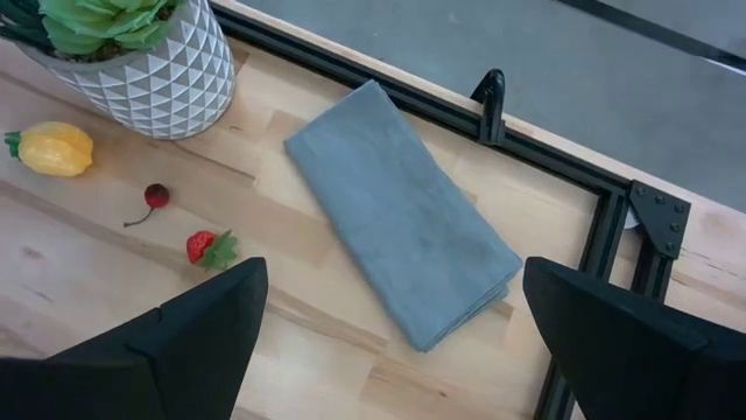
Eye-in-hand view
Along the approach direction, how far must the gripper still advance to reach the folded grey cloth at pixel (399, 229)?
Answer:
Approx. 238 mm
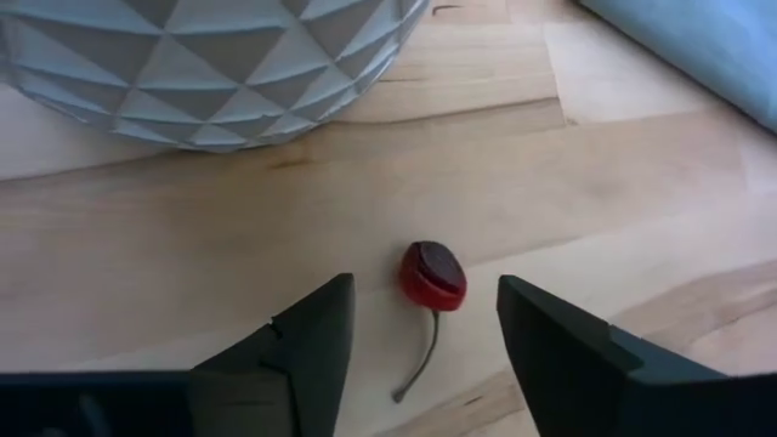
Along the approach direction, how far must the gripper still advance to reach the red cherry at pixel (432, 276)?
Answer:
Approx. 9 mm
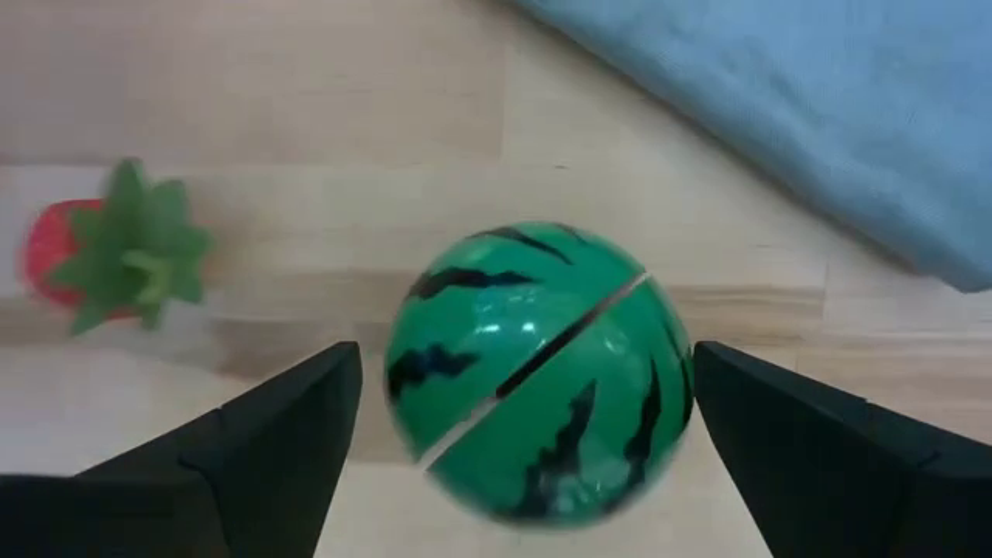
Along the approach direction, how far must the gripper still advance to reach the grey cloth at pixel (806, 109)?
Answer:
Approx. 21 mm
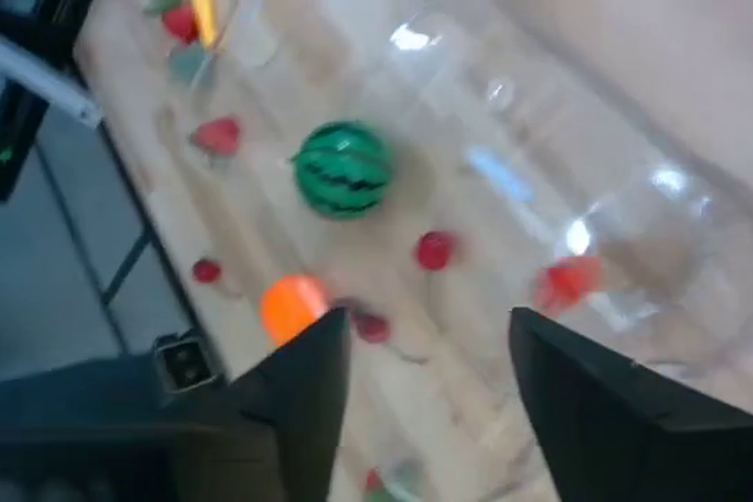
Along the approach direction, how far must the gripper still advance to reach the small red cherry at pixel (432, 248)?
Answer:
Approx. 167 mm
